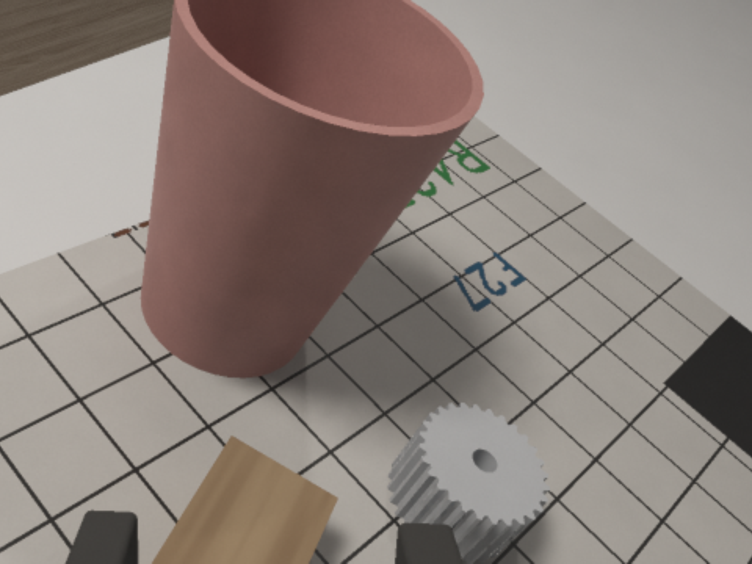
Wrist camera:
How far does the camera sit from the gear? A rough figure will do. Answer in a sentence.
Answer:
It's about 22 cm away.
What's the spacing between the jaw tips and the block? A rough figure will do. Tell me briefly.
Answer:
About 9 cm.
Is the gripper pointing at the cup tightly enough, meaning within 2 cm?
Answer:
No
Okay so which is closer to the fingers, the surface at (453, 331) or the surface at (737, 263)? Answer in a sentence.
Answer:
That would be the surface at (453, 331).
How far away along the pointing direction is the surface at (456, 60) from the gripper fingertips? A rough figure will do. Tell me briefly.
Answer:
The surface at (456, 60): 13 cm.
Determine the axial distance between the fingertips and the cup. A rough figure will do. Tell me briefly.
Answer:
9 cm forward.
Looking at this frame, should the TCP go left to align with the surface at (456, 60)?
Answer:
No
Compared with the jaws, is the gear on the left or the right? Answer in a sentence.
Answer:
Pretty sure it's right.
